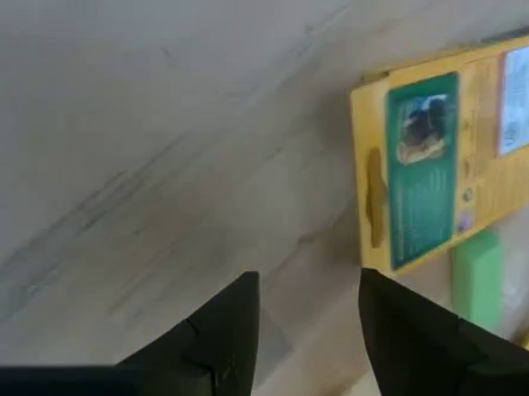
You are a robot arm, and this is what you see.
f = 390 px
If I wanted my jaws lined up with the green block at (478,255), how far would I slide sideways, in m? Roughly is fine. Just the number. Use signs: + is left.
-0.08
After a 0.12 metres push forward along its pointing axis, is the end effector still shy of the green block at (478,255)?
no
